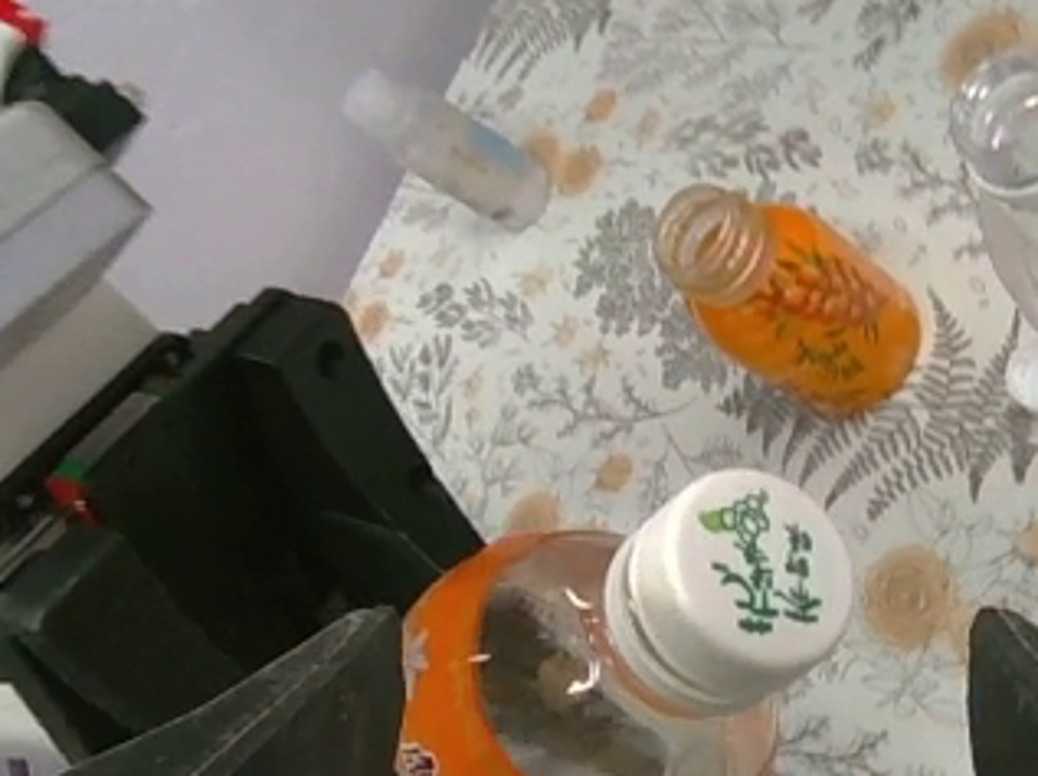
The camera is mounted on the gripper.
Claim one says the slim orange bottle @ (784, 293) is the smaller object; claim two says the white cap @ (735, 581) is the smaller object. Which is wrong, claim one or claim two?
Claim one.
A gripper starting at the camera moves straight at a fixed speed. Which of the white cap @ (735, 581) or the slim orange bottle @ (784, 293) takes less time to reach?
The white cap.
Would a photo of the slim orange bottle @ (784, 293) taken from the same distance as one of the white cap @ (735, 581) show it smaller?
No.
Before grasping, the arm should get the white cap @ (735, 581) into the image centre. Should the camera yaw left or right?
Right.
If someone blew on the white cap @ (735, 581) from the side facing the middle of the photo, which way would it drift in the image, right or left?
Right.
